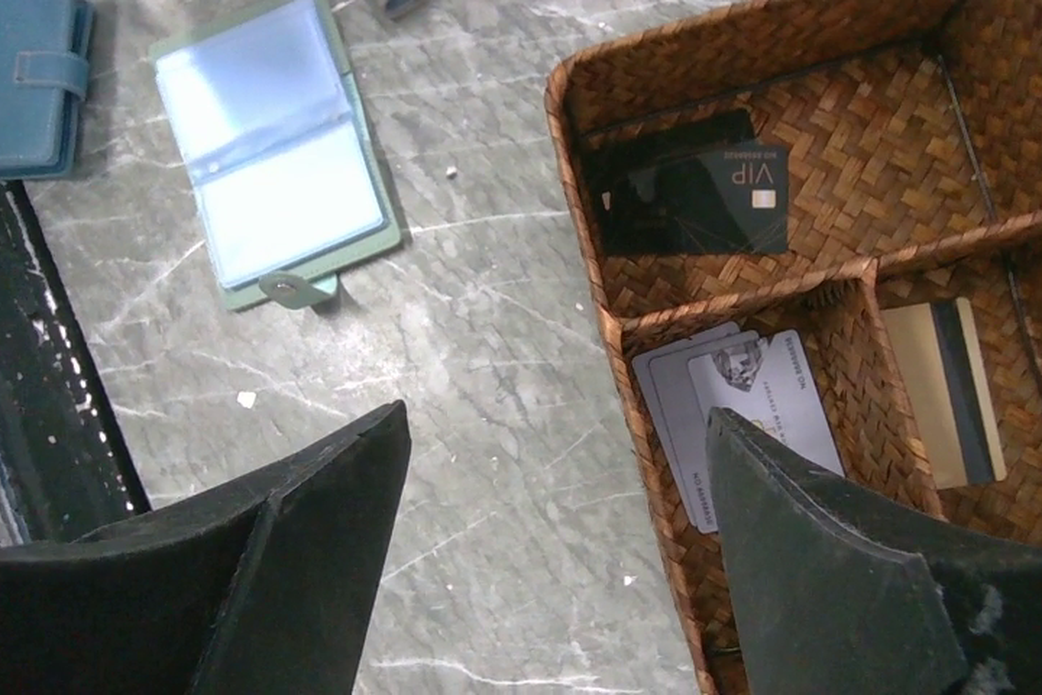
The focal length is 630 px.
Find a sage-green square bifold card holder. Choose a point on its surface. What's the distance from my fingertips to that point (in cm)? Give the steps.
Where the fingertips would meet: at (552, 423), depth ≈ 14.9 cm
Sage-green square bifold card holder: at (256, 87), depth ≈ 33.6 cm
Forward = object depth − fingertip depth = 33.6 − 14.9 = 18.7 cm
Right of the fingertips ≈ -16.7 cm
Down from the fingertips ≈ -15.7 cm
Distance = √(forward² + right² + down²) = √(18.7² + (-16.7)² + (-15.7)²) = 29.6 cm
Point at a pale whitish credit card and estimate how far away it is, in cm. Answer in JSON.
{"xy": [751, 377], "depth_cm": 29.8}
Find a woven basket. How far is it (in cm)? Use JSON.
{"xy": [916, 94], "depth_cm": 30.3}
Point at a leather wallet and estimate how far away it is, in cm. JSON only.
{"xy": [22, 36], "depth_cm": 33.8}
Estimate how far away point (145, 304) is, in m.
0.341
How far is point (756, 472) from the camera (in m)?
0.108
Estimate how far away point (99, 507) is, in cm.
33.3
